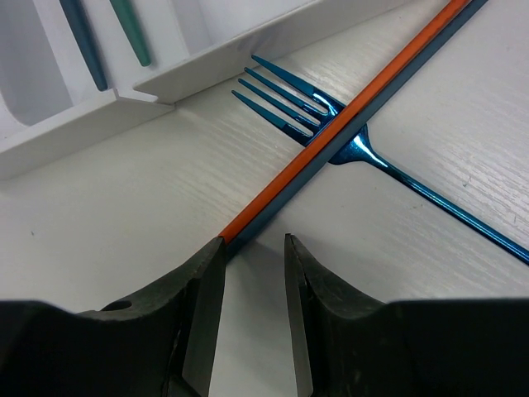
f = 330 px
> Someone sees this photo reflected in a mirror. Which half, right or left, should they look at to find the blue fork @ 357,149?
Left.
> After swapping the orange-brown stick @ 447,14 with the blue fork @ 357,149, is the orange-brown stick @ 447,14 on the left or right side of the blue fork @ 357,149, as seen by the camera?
Left.
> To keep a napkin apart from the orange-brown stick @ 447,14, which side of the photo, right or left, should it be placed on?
Left.
